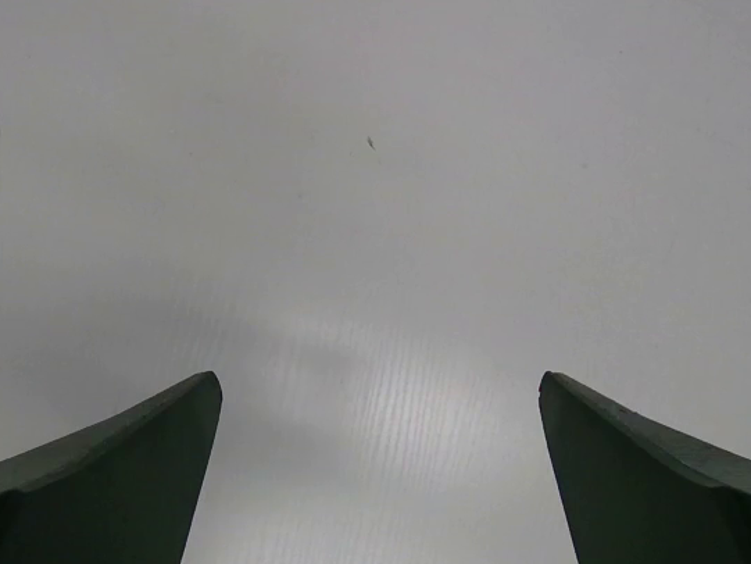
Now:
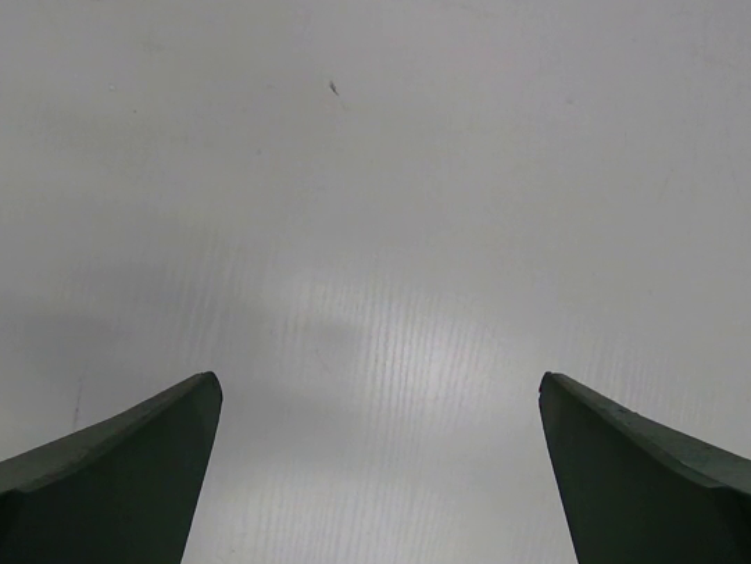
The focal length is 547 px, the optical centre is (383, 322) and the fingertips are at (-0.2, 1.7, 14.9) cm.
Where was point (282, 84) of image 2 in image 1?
[324, 136]
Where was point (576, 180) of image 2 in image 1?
[587, 239]
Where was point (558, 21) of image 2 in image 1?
[576, 95]
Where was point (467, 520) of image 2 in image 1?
[476, 558]
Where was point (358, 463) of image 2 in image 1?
[372, 493]
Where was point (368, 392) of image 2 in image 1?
[376, 424]
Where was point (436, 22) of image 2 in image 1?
[466, 90]
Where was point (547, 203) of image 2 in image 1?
[560, 258]
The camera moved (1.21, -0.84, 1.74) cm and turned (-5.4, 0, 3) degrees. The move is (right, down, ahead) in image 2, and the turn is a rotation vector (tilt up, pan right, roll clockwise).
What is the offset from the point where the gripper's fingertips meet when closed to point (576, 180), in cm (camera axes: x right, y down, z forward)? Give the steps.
Same point in image 1: (587, 239)
Lens distortion: small
With the camera's turn undone = (587, 239) rotated by (5.4, 0, -3) degrees = (585, 174)
Disparity in x = 585 − 576 = 9 px, too small to triangulate
Depth by eye ≈ 30.5 cm
Right of the camera = (x − centre x) × depth / focal length = (576 − 383) × 30.5 / 547 = 10.8 cm
Down from the camera = (y − centre y) × depth / focal length = (180 − 322) × 30.5 / 547 = -7.9 cm
Offset = (right, down, depth) − fingertips = (10.8, -7.9, 30.5) − (-0.2, 1.7, 14.9) = (11.0, -9.6, 15.6) cm
Would the fingertips close on that exact spot? no
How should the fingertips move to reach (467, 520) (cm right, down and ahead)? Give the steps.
Same point in image 1: (476, 558)
Lens distortion: small
With the camera's turn undone = (476, 558) rotated by (5.4, 0, -3) degrees = (483, 494)
Disparity in y = 494 − 520 = -26 px
Pixels from centre = 494 − 322 = 172 px
Depth = (focal length × move down − pixels from centre × move ahead) / disparity = (547 × (-0.84) − 172 × 1.74) / (-26) = (-459.48 − 299.28) / (-26) = -758.76 / (-26) = 29.2 cm
Right of the camera = (x − centre x) × depth / focal length = (467 − 383) × 29.2 / 547 = 4.5 cm
Down from the camera = (y − centre y) × depth / focal length = (520 − 322) × 29.2 / 547 = 10.6 cm
Offset = (right, down, depth) − fingertips = (4.5, 10.6, 29.2) − (-0.2, 1.7, 14.9) = (4.7, 8.9, 14.3) cm
Would the fingertips close on that exact spot? no
